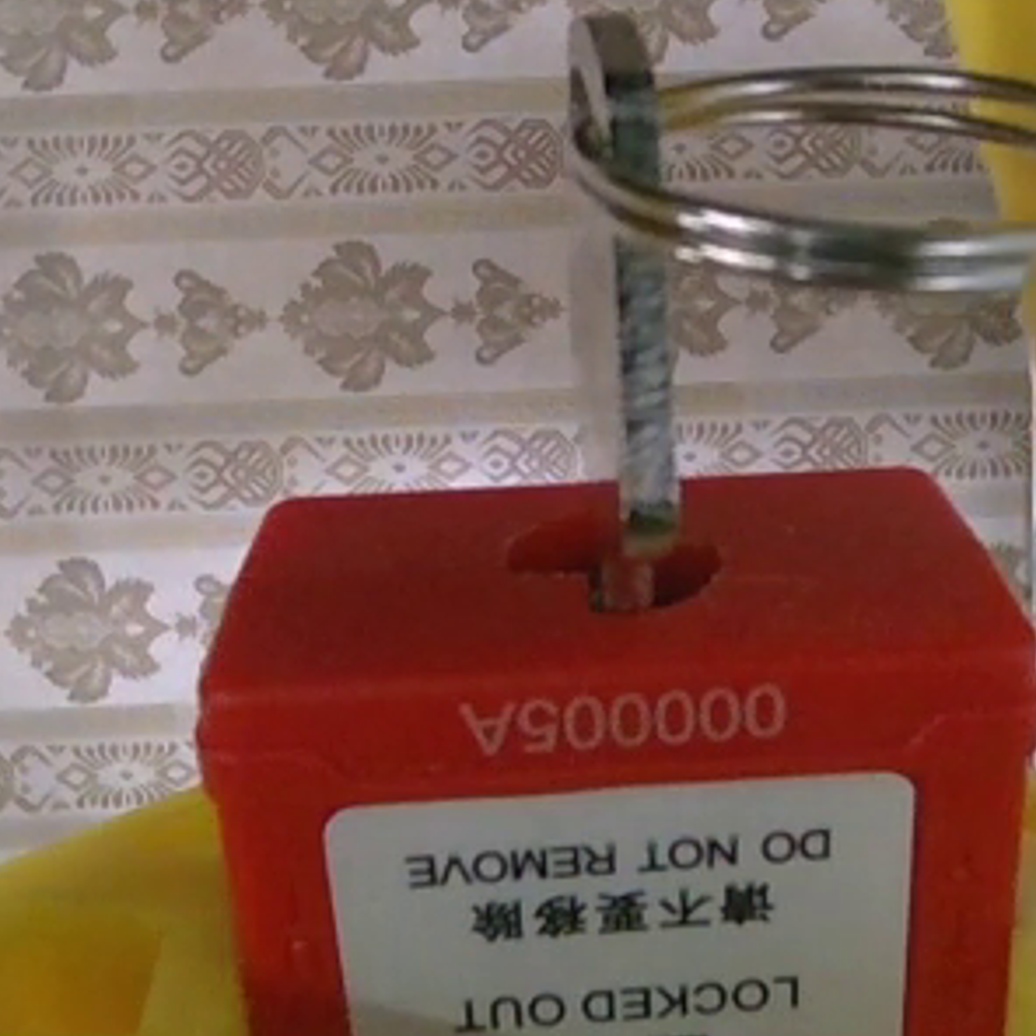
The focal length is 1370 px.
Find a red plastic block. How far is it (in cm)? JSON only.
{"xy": [645, 890], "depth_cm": 6.3}
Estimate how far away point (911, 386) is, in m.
0.630
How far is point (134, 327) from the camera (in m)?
0.622
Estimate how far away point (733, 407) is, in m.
0.630
